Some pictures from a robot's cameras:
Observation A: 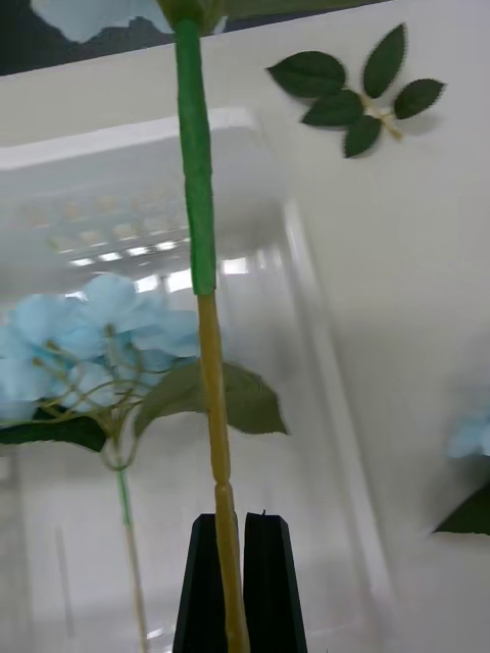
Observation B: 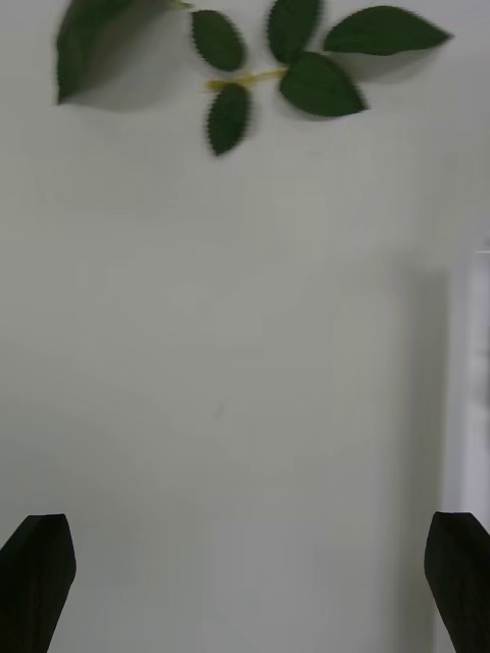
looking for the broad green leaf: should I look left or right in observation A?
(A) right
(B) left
A
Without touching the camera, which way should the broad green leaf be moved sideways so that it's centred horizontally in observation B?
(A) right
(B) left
B
